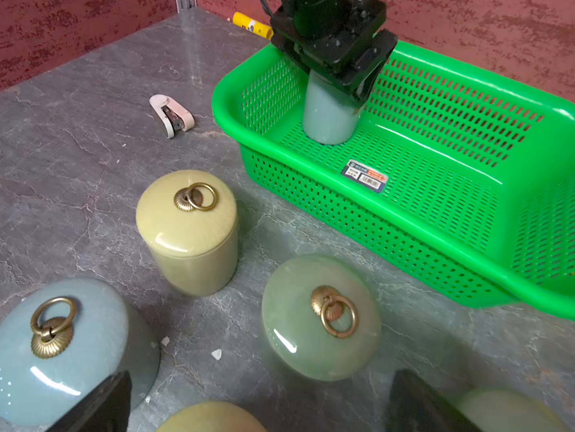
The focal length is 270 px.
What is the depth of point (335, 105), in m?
0.342
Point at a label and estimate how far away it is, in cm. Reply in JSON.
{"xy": [357, 170], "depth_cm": 36.5}
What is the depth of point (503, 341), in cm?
26.2
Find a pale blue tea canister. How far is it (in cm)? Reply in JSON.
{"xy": [73, 334], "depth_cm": 16.0}
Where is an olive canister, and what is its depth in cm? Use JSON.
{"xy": [187, 206], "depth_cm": 20.8}
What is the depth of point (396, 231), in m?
0.242
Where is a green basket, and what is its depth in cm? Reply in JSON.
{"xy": [503, 212], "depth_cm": 33.7}
